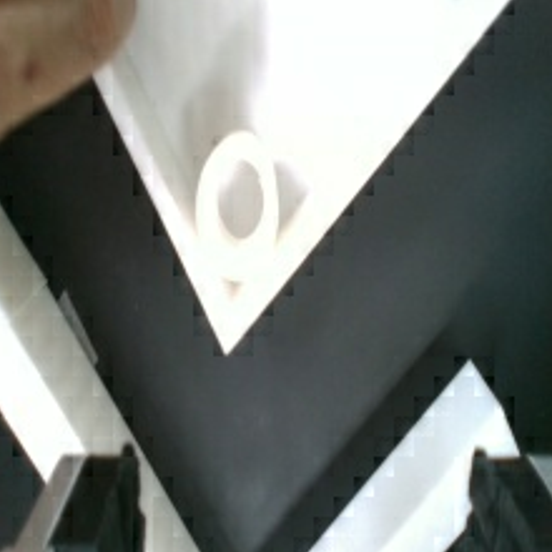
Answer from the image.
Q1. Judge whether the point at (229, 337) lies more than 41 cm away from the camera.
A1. no

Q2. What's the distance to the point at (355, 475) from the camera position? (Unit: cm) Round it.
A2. I'd say 21 cm.

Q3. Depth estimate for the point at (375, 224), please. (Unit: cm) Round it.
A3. It's 19 cm away.

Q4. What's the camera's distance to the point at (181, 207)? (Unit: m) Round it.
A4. 0.17 m, roughly.

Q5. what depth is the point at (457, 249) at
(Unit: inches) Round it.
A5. The point at (457, 249) sits about 8 in away.

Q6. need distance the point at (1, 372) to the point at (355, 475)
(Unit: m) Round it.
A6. It comes to 0.17 m.

